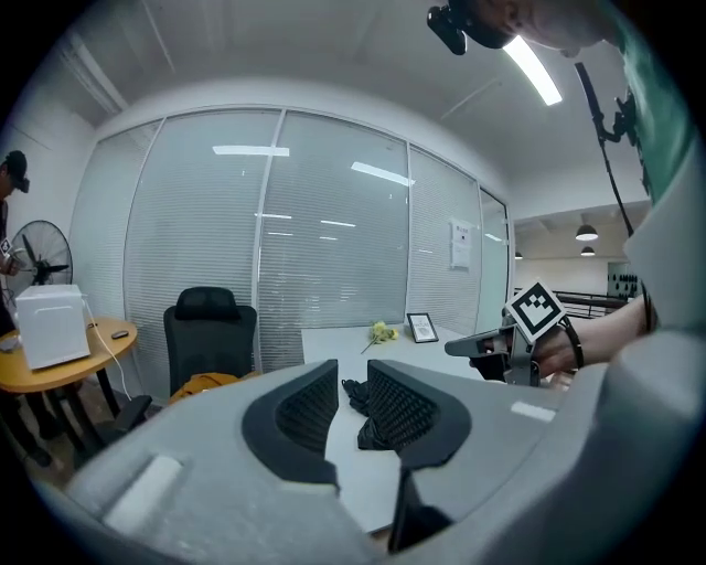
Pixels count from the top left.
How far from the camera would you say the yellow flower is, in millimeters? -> 937 millimeters
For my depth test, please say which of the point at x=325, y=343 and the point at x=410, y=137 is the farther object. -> The point at x=410, y=137
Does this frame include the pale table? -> Yes
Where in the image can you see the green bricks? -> Not in frame
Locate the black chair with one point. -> x=210, y=330
